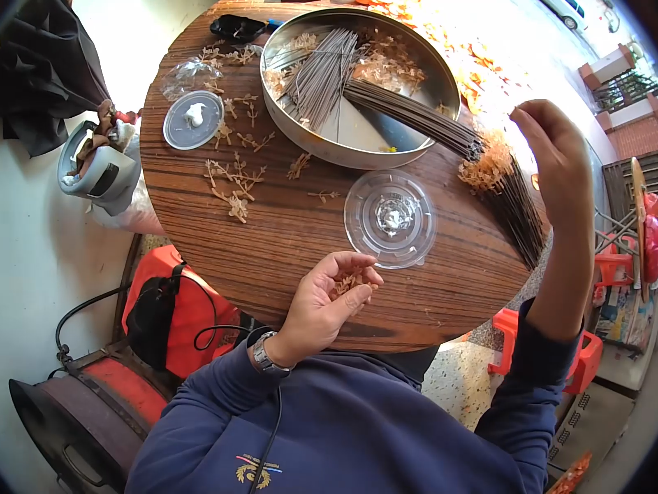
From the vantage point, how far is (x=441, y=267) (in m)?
0.356

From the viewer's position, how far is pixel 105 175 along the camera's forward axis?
17.04 inches

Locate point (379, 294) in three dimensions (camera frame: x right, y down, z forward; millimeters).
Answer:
(71, 66, 347)

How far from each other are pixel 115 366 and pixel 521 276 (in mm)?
1092

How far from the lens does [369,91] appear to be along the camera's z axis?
0.325 m

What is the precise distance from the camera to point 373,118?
34.3 cm

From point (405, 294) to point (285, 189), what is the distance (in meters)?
0.224

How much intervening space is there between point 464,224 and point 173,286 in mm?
614

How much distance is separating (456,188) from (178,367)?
74.6 cm

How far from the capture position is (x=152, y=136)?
0.979 ft

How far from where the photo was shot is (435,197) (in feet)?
1.165

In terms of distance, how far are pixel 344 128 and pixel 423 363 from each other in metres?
0.522

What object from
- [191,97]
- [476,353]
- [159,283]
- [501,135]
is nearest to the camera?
[191,97]

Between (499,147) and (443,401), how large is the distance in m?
1.295

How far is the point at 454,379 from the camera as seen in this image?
108.4 centimetres

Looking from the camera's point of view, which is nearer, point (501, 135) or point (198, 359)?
point (501, 135)

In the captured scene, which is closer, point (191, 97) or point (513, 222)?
point (191, 97)

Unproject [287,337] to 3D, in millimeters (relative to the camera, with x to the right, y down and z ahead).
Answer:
(-47, 103, 270)

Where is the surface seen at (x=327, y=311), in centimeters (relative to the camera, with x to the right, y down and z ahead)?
(-0.1, 6.9, 26.4)

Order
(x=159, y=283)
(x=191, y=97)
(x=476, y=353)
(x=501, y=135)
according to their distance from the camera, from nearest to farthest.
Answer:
(x=191, y=97)
(x=501, y=135)
(x=159, y=283)
(x=476, y=353)

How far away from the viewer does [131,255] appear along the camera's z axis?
925 millimetres

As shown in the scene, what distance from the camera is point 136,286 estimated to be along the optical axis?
520 millimetres
